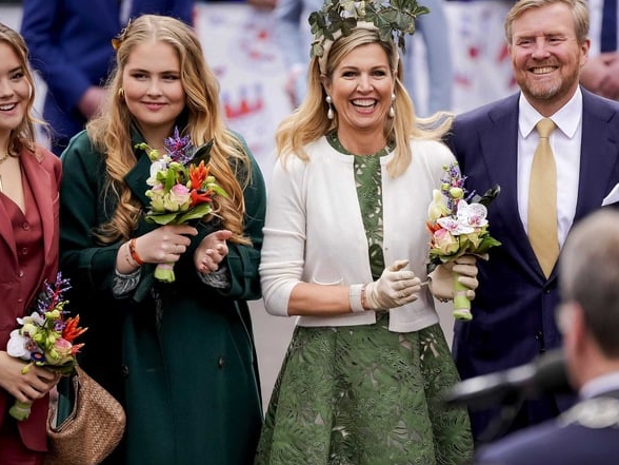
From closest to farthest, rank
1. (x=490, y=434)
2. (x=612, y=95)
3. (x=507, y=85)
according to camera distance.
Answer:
(x=490, y=434) → (x=612, y=95) → (x=507, y=85)

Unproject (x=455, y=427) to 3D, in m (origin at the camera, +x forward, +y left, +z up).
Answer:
(11.08, -0.53, -0.70)

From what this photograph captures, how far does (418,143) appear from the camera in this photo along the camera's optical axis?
1120 centimetres

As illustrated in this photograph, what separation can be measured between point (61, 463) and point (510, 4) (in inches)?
484

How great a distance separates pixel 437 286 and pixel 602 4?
827 cm

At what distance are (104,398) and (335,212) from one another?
41.4 inches

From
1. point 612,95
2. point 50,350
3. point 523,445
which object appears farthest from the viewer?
point 612,95

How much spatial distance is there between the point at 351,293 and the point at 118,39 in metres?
1.47

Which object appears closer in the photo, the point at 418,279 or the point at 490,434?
the point at 490,434

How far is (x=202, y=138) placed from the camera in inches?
439

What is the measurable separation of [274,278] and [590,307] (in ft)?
17.1

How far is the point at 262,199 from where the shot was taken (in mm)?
11396

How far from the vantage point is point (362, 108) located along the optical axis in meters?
11.0

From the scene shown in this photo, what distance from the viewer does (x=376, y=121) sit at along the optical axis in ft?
36.2

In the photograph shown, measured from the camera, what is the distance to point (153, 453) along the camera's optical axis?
10991 mm

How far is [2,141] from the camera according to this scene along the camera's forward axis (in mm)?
10749

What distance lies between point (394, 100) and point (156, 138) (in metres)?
0.88

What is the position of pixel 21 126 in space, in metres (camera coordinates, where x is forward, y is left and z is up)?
(10.79, 1.01, 0.37)

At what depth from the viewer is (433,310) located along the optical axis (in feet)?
36.5

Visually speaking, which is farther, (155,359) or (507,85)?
(507,85)

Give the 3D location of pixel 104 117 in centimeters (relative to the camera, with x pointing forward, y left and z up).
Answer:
(1134, 75, 42)

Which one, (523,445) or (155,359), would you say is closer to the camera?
(523,445)

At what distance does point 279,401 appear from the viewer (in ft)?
36.3
